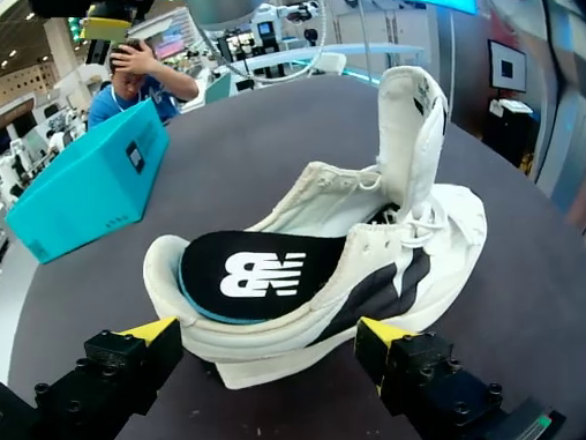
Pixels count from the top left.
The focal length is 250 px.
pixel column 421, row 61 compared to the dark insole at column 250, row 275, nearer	dark insole at column 250, row 275
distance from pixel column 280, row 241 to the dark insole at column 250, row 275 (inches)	1.2
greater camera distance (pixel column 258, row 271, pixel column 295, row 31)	pixel column 295, row 31
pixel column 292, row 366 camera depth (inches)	6.1
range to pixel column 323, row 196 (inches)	6.3
